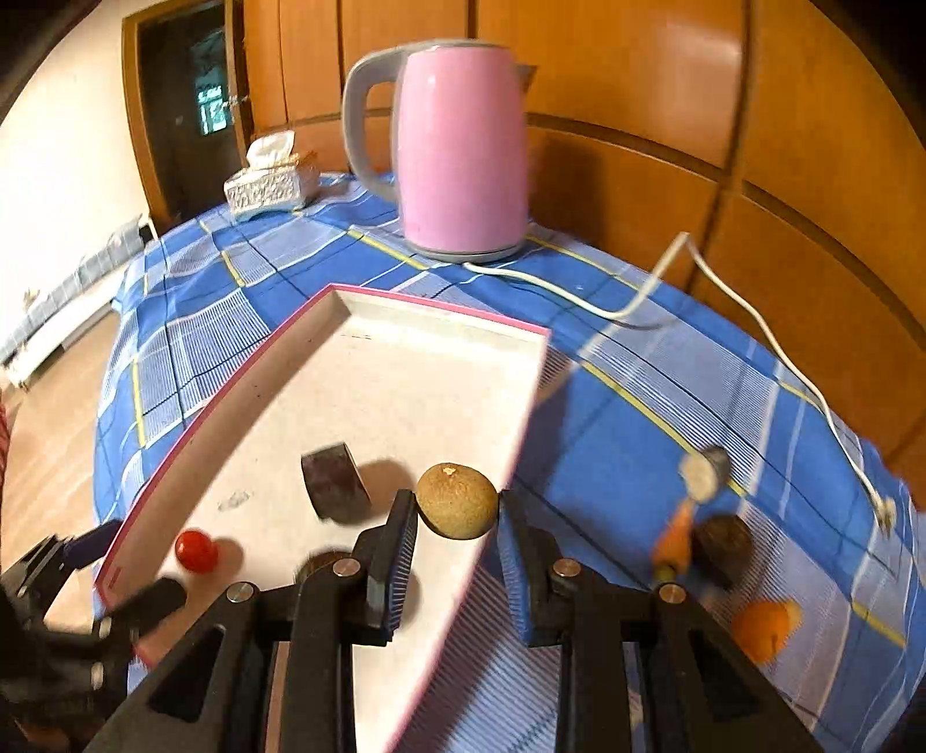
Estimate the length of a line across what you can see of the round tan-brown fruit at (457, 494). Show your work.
Physical span: about 2.6 cm
Endpoints: (450, 538), (462, 464)
Span in the image = sqrt((462 - 450)^2 + (538 - 464)^2) = 75 px
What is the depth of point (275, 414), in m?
0.223
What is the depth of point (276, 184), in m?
0.494
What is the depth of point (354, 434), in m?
0.213
